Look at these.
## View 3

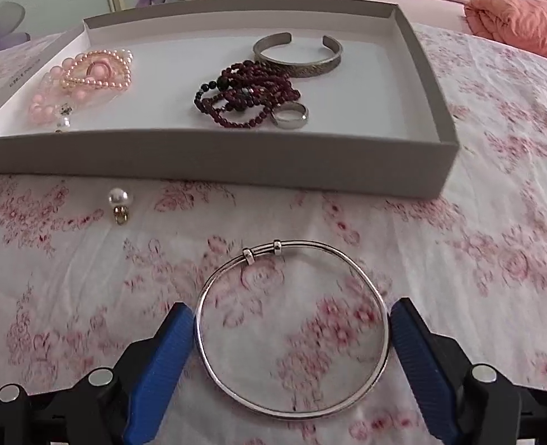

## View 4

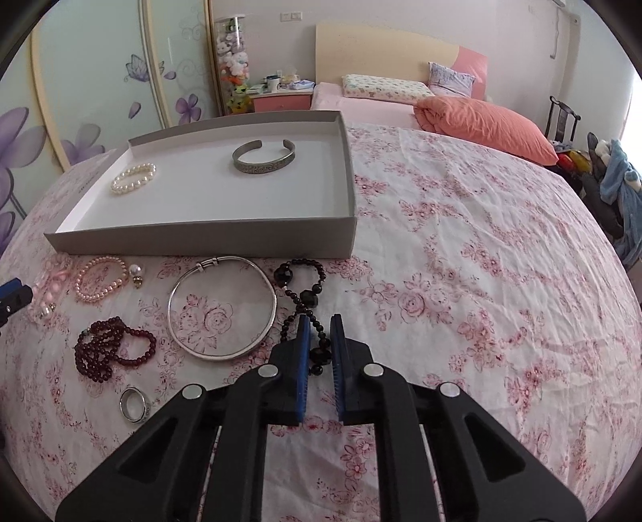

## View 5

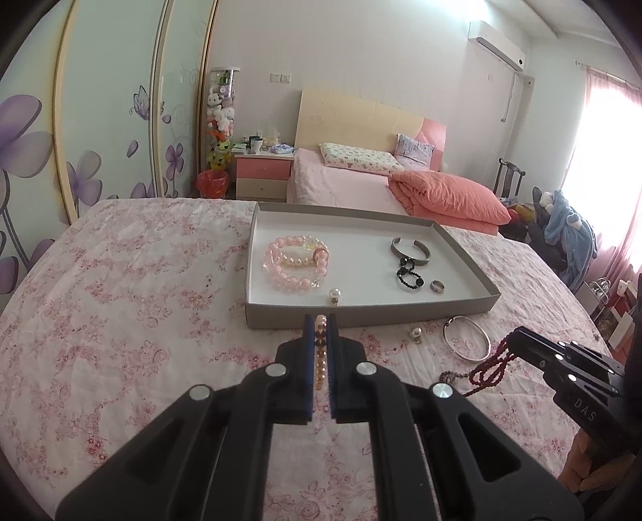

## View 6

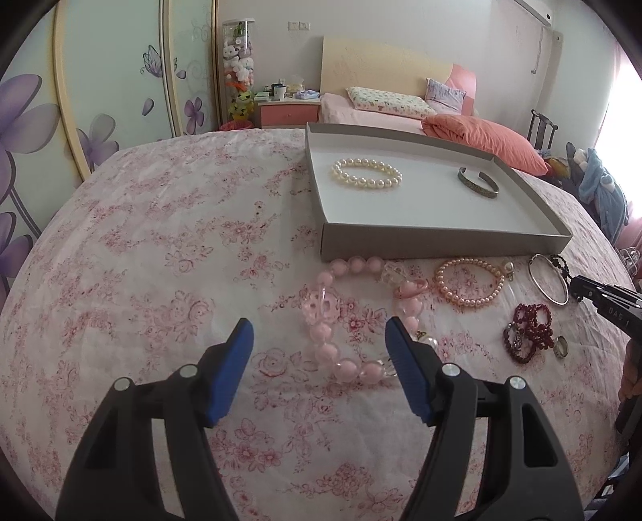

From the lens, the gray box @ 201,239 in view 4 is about 143 millimetres away.
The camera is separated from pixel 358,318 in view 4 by 133 millimetres.
